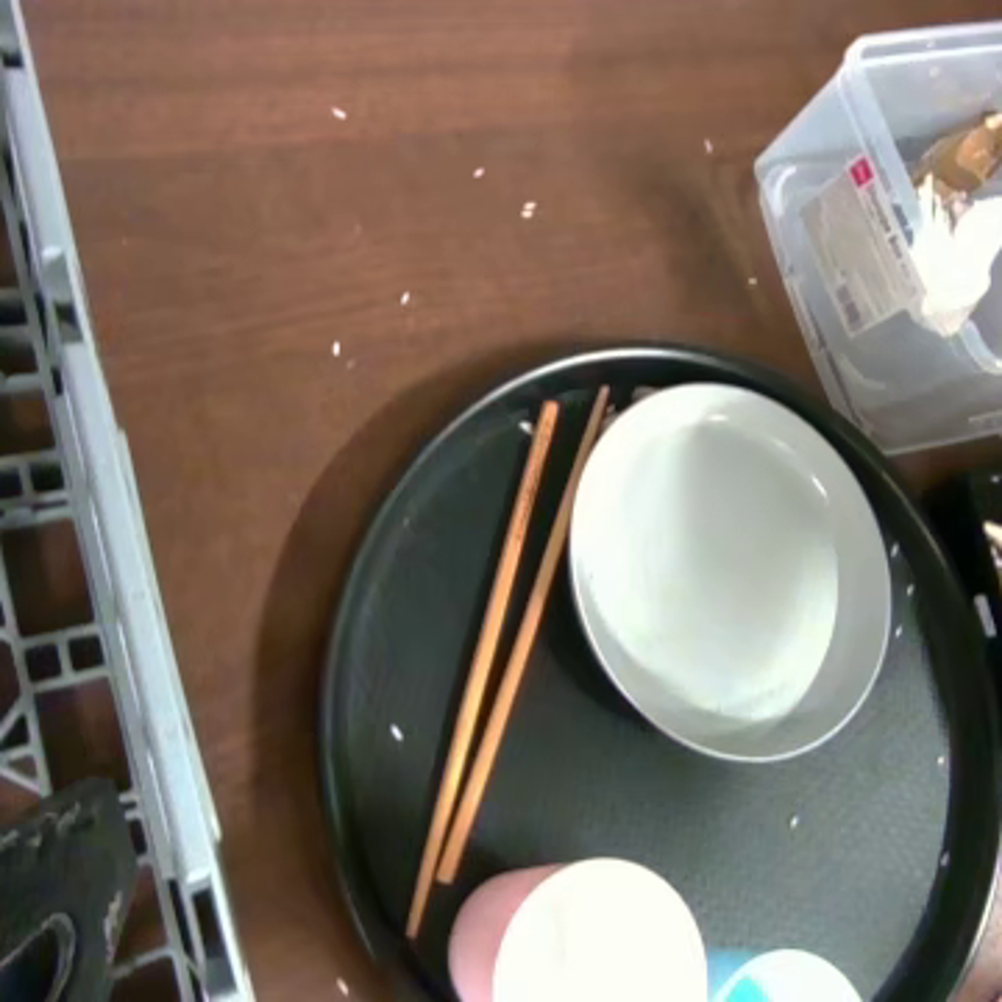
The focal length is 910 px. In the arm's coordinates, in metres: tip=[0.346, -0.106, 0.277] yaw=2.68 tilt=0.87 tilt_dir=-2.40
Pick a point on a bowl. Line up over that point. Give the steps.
Bowl: at (725, 544)
Going straight down, the gripper lands at: (271, 817)
Error right in the image ≈ 0.207 m
Error up in the image ≈ 0.136 m
Image right, in the arm's axes = (cos(yaw), sin(yaw)) = (cos(2.68), sin(2.68)) = (-0.895, 0.445)
Image up, in the arm's axes = (-sin(yaw), cos(yaw)) = (-0.445, -0.895)
Move = error right × image right + error up × image up = 0.207 × (-0.895, 0.445) + 0.136 × (-0.445, -0.895) = (-0.246, -0.030) m
Goal = tip + move = (0.346, -0.106) + (-0.246, -0.030) = (0.100, -0.136) m
Distance to move = √((-0.246)² + (-0.030)²) = 0.248 m
Lined up before the move (within 0.02 m)? 0.248 ≥ 0.02, so no
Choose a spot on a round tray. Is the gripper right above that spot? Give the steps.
Round tray: at (825, 850)
Going straight down, the gripper lands at: (271, 817)
Error right in the image ≈ 0.261 m
Error up in the image ≈ -0.013 m
Image right, in the arm's axes = (cos(yaw), sin(yaw)) = (cos(2.68), sin(2.68)) = (-0.895, 0.445)
Image up, in the arm's axes = (-sin(yaw), cos(yaw)) = (-0.445, -0.895)
Move = error right × image right + error up × image up = 0.261 × (-0.895, 0.445) + (-0.013) × (-0.445, -0.895) = (-0.228, 0.128) m
Goal = tip + move = (0.346, -0.106) + (-0.228, 0.128) = (0.118, 0.022) m
Distance to move = √((-0.228)² + 0.128²) = 0.261 m
Lined up (within 0.02 m)? 0.261 ≥ 0.02, so no
